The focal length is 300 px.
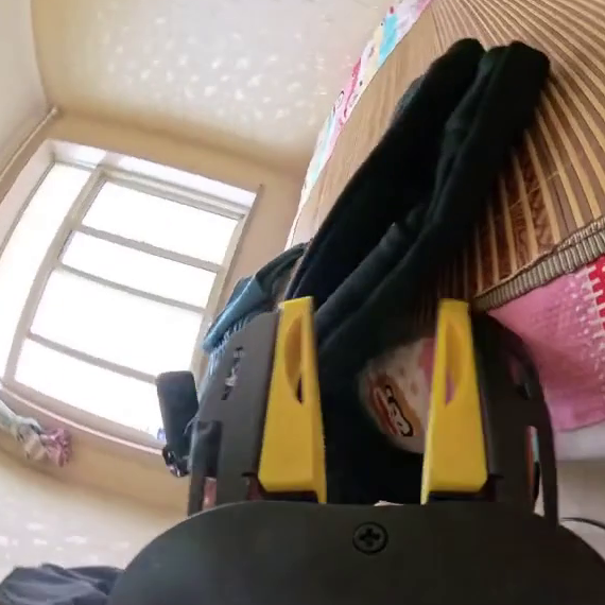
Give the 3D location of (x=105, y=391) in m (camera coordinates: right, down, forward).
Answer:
(-1.236, 0.519, 1.618)

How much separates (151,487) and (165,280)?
1.253 meters

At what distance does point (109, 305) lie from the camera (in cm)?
178.8

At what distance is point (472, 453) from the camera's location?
0.057 m

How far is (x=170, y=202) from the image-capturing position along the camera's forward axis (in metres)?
2.091

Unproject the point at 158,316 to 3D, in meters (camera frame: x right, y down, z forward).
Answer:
(-0.928, 0.086, 1.838)

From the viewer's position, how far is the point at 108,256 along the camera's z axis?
187.6 cm

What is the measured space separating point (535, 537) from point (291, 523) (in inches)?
1.84

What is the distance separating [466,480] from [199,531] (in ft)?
0.190

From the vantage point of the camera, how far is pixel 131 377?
1.677 m

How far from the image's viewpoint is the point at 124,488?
1.350 meters

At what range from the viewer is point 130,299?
1829 millimetres

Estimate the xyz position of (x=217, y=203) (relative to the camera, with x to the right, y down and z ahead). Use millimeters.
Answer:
(-639, -710, 2101)

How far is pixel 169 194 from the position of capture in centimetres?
206.8

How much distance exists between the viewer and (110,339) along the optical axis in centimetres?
172.7
